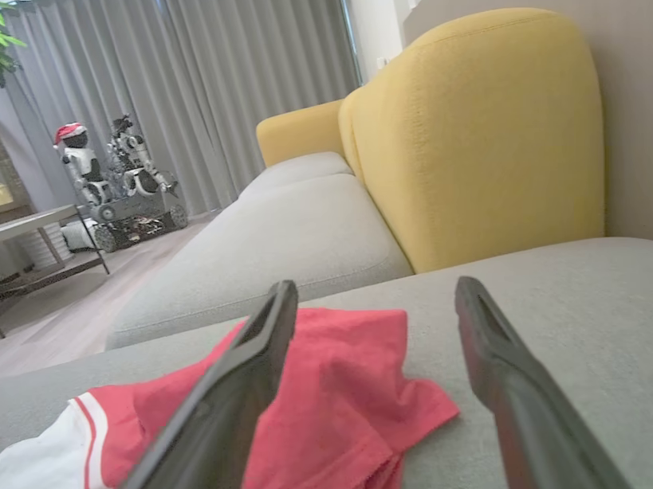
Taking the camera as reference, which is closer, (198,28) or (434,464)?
(434,464)

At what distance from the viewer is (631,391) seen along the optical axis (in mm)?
229

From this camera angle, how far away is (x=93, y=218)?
3371mm

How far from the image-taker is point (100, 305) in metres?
2.010

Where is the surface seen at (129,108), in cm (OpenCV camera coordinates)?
(-175.5, -121.7, 375.5)

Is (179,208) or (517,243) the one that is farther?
(179,208)

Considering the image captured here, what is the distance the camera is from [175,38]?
3.601 m

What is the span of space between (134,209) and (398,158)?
3234 millimetres

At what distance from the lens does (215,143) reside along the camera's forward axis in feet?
12.590

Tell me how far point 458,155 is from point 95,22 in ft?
13.475

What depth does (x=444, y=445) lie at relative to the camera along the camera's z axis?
0.232 metres

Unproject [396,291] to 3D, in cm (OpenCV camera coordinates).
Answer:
(8.4, 5.7, 46.1)

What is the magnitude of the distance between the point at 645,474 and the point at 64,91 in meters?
4.555

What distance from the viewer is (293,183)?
1.710 m

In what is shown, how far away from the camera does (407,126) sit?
22.78 inches

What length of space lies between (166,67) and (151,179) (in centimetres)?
104.0

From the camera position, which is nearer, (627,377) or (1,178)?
(627,377)
